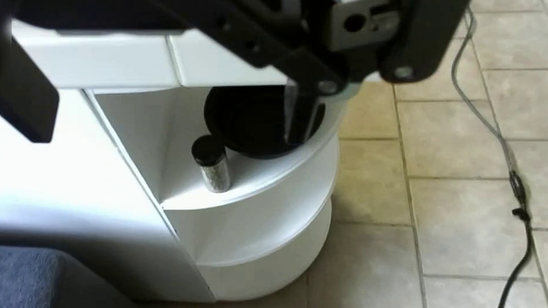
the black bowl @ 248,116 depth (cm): 69
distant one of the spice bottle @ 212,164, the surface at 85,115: spice bottle @ 212,164
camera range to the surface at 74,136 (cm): 48
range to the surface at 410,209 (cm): 128
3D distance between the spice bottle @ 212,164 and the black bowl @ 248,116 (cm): 16
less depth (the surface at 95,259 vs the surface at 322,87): surface at 322,87
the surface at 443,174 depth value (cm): 134
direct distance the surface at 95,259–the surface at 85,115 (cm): 51
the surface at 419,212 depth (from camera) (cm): 127
